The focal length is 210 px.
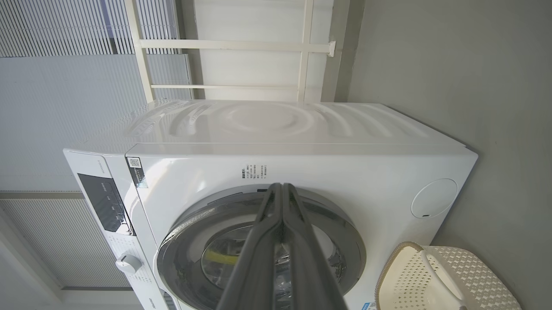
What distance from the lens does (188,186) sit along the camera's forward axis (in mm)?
394

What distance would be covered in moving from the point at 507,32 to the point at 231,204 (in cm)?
58.0

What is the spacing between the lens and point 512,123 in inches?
13.68

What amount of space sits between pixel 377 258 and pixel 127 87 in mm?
1313

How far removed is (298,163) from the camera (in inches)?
14.99

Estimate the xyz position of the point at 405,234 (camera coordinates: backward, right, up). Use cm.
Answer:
(-47.6, 29.5, -18.5)

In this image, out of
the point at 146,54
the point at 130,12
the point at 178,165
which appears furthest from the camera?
the point at 146,54

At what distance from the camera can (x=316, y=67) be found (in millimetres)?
1111

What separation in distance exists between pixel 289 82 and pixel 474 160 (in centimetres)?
89.1

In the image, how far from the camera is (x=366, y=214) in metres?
0.443

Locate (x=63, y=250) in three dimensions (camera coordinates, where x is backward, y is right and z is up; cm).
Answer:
(-150.0, -162.0, -72.9)

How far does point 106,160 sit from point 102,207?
0.120m

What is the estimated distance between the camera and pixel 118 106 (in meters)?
1.103

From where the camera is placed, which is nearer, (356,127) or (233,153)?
(233,153)

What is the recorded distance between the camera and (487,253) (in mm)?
389

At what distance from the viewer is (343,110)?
0.625 meters

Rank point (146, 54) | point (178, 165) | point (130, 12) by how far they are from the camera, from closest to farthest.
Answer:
point (178, 165) → point (130, 12) → point (146, 54)

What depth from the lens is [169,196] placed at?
1.323ft

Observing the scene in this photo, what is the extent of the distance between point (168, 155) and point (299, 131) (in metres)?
0.266

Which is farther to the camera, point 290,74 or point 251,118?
point 290,74

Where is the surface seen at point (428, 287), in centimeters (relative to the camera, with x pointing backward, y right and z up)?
(-51.8, 38.7, -34.1)

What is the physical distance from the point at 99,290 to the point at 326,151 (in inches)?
95.03

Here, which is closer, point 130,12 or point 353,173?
point 353,173
